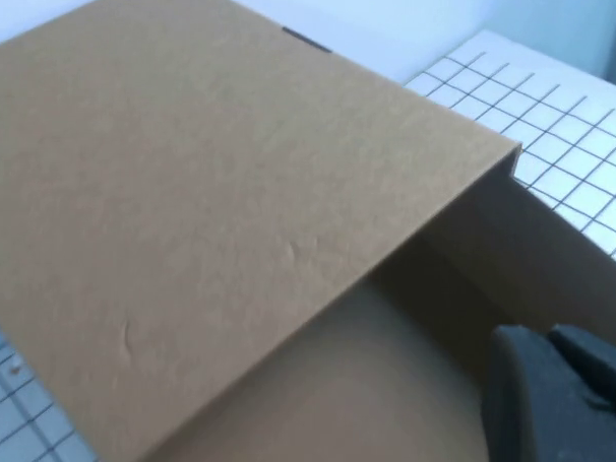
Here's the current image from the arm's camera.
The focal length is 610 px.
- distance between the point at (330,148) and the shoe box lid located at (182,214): 4 in
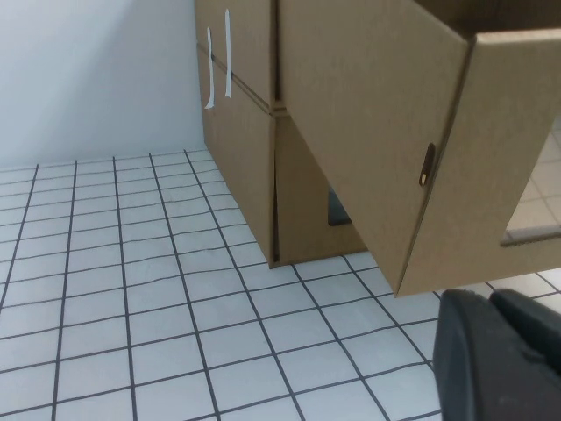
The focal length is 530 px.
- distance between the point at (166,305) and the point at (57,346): 3 in
